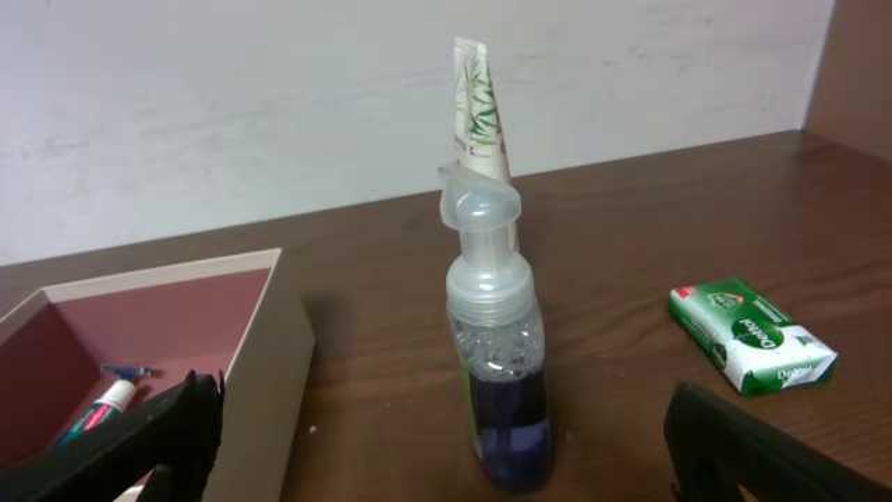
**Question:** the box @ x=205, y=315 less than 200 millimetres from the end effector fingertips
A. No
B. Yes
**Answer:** A. No

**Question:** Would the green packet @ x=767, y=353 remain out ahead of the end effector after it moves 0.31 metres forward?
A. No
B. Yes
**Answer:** A. No

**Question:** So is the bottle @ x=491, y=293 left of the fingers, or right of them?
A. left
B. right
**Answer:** B. right

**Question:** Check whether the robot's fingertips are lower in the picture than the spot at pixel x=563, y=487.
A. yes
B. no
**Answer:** B. no

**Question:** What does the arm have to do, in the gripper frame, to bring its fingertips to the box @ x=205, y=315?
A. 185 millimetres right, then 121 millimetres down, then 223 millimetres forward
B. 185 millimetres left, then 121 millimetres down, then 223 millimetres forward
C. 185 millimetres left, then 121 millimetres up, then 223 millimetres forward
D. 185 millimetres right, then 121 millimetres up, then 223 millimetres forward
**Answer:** B. 185 millimetres left, then 121 millimetres down, then 223 millimetres forward

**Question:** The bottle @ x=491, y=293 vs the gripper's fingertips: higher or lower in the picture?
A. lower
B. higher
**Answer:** B. higher

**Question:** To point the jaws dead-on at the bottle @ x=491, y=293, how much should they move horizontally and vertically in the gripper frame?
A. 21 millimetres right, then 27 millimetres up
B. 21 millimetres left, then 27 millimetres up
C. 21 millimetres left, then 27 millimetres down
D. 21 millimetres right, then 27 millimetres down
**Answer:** D. 21 millimetres right, then 27 millimetres down

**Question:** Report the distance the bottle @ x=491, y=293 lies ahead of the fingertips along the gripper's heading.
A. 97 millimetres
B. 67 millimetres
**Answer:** A. 97 millimetres

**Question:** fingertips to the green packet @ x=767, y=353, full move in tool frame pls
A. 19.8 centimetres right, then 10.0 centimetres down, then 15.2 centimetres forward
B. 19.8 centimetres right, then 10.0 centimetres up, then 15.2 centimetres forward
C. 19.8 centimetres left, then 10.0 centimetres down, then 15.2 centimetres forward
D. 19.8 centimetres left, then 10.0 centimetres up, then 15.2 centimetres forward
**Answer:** A. 19.8 centimetres right, then 10.0 centimetres down, then 15.2 centimetres forward

